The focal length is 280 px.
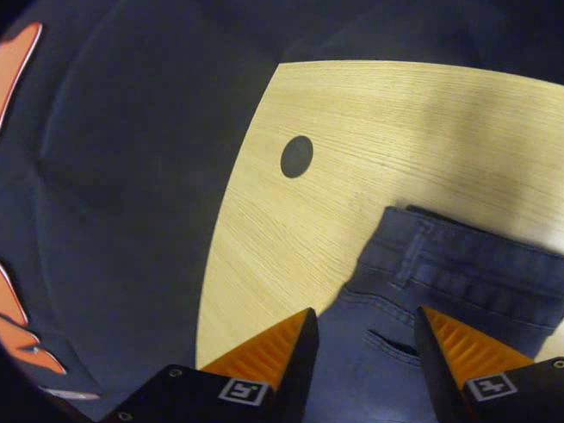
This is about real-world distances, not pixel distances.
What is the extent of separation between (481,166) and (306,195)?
19.1cm

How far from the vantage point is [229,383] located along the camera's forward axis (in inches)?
2.98

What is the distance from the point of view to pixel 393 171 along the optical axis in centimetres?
23.6

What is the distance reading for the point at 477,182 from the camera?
0.177 meters

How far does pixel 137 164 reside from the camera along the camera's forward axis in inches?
13.00

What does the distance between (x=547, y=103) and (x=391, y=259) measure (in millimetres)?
205

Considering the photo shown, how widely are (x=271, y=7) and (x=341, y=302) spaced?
17.50 inches

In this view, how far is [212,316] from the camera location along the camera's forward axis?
0.470m

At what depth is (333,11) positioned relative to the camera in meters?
0.337

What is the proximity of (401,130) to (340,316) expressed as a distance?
21.4 cm

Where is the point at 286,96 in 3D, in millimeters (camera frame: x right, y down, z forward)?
(-2, -187, 373)

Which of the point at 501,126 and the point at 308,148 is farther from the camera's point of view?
the point at 308,148

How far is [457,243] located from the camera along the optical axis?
171 millimetres

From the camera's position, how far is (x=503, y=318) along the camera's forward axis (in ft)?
0.434

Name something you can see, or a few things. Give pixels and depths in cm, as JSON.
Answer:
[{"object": "wooden table", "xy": [493, 133], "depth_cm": 16.7}, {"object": "jeans", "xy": [440, 287], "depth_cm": 17.4}]

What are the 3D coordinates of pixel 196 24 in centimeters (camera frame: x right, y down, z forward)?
(-13.2, -26.1, 26.8)

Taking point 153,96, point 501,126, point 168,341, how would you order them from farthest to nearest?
1. point 168,341
2. point 153,96
3. point 501,126

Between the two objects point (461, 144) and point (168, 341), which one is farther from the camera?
point (168, 341)
